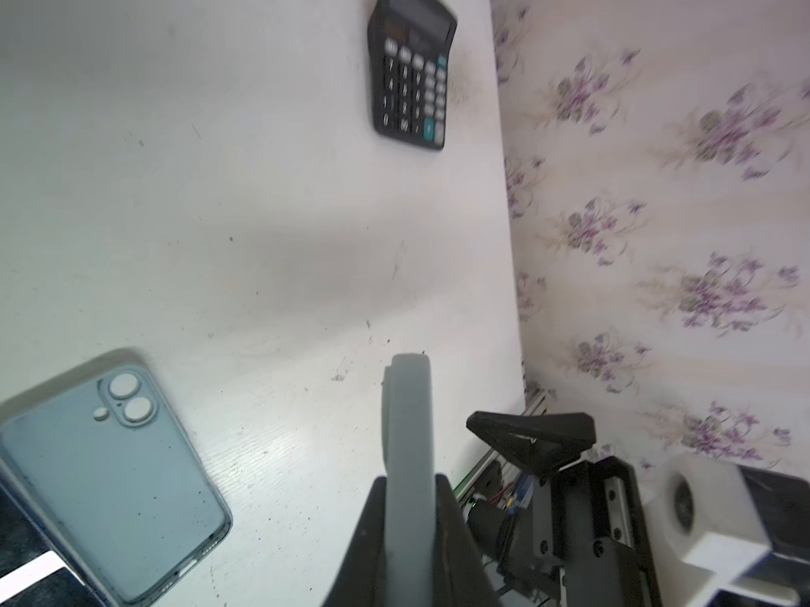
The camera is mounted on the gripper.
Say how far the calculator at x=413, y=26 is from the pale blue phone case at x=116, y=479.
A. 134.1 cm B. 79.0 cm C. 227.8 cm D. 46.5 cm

D.

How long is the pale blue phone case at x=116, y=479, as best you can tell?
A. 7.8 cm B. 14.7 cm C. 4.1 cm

B.

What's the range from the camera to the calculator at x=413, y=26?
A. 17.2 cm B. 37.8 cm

B.

